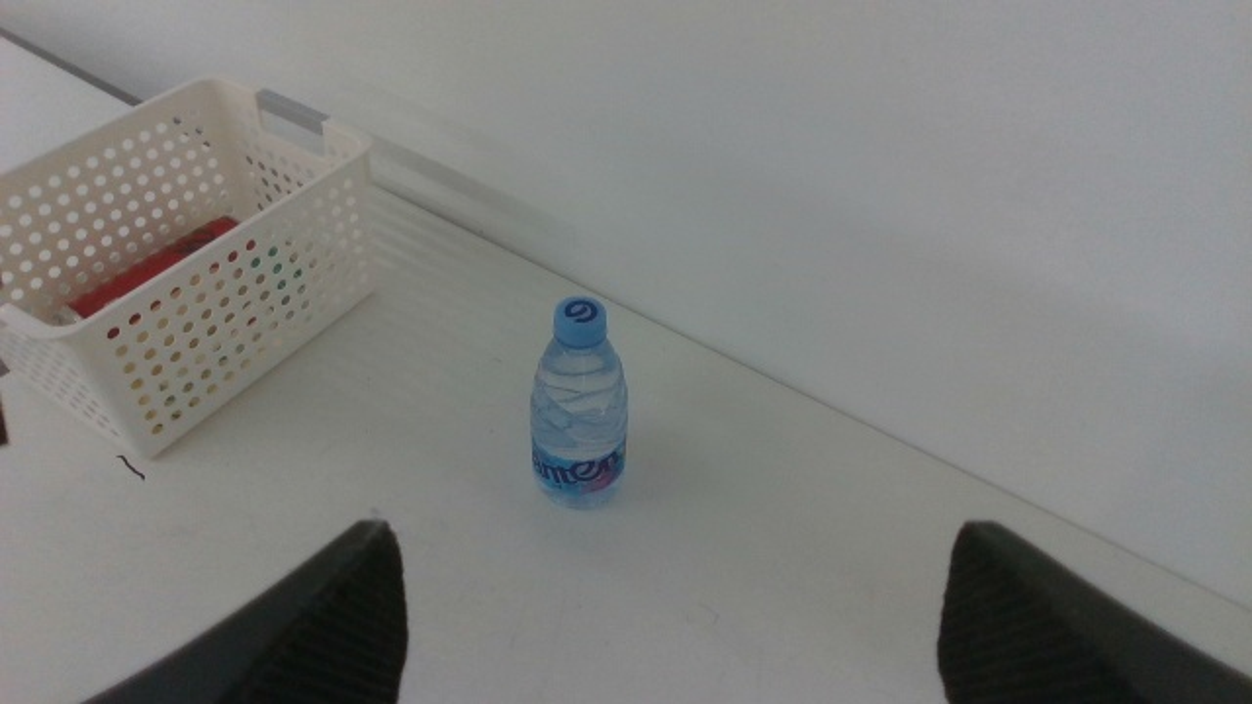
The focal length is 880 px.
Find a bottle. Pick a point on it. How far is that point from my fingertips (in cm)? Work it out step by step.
Where the fingertips would meet: pixel (668, 594), depth ≈ 11.9 cm
Bottle: pixel (580, 399), depth ≈ 54.3 cm
Forward = object depth - fingertip depth = 54.3 - 11.9 = 42.4 cm
Right of the fingertips ≈ -2.8 cm
Down from the fingertips ≈ -0.5 cm
Distance = √(forward² + right² + down²) = √(42.4² + (-2.8)² + (-0.5)²) = 42.5 cm
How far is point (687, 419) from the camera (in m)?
0.691
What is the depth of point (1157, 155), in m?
0.460
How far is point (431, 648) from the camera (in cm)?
54.3
